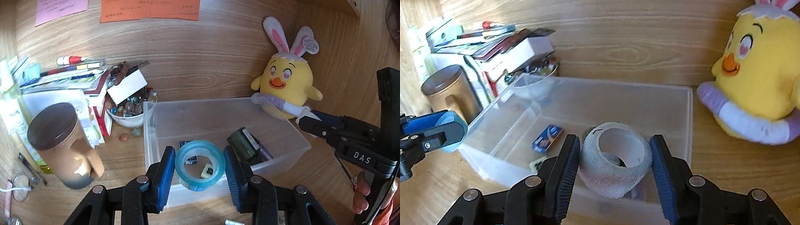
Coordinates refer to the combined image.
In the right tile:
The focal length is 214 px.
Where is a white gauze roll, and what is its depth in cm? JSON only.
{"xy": [613, 177], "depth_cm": 9.8}
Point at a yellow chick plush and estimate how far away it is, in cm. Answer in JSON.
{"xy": [765, 74], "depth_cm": 18.4}
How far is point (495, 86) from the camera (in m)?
0.363
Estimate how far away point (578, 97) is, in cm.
30.9
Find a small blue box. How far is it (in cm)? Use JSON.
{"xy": [547, 138], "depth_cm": 29.1}
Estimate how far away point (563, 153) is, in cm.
9.6
